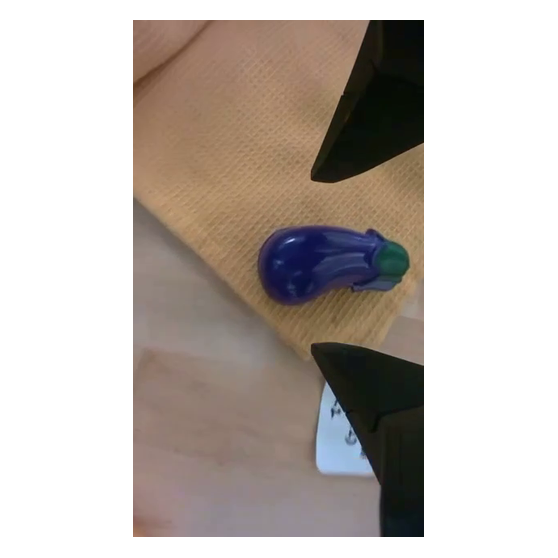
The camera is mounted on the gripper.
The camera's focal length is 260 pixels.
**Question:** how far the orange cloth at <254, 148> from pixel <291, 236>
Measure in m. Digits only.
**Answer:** 0.063

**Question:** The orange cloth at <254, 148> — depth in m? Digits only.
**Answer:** 0.144

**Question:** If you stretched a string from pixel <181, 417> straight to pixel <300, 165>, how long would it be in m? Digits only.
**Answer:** 0.146

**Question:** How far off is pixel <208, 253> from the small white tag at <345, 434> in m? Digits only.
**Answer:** 0.117

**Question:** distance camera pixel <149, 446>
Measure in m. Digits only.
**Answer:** 0.126

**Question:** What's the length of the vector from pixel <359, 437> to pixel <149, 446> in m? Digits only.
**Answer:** 0.110

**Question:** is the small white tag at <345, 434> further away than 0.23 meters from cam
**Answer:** No

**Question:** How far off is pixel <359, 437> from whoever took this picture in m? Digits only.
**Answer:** 0.065

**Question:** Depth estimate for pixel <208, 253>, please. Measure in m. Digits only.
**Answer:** 0.133

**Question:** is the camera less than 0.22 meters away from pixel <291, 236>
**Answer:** Yes

